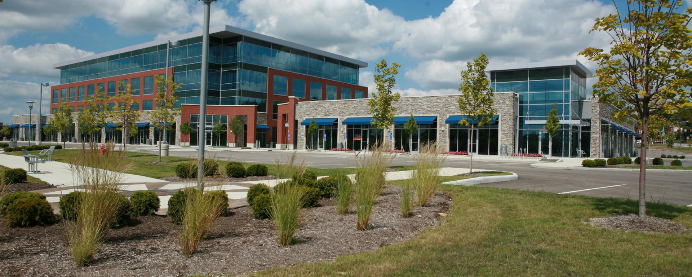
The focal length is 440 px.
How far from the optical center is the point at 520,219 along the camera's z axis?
24.0 ft

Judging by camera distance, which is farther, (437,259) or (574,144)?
(574,144)

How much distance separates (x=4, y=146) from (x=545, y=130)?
48.4m

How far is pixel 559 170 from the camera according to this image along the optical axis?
22.1 m

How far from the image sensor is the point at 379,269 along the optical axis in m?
4.67

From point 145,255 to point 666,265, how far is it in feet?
18.8

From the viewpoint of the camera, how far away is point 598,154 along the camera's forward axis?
37312mm

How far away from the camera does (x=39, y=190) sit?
410 inches

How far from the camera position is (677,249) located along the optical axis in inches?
216

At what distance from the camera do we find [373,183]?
7.12m

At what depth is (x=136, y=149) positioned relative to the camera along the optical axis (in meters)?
40.9

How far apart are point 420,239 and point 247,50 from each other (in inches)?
2134

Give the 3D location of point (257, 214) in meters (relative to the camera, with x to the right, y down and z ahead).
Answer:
(-1.42, 1.21, 7.02)

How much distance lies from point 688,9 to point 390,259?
610 cm

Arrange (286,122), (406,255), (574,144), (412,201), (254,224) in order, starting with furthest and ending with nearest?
(286,122), (574,144), (412,201), (254,224), (406,255)

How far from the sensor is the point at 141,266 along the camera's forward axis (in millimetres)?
4504

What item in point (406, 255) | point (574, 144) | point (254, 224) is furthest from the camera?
point (574, 144)

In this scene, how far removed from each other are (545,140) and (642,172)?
34.8 meters

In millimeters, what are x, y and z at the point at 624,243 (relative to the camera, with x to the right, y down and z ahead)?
(3662, 1380, 5766)

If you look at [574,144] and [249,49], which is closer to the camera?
[574,144]

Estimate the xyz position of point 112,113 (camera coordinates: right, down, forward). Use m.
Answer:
(-13.96, -1.48, 26.27)

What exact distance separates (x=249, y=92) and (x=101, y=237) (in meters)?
53.4

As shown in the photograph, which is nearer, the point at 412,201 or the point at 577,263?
the point at 577,263
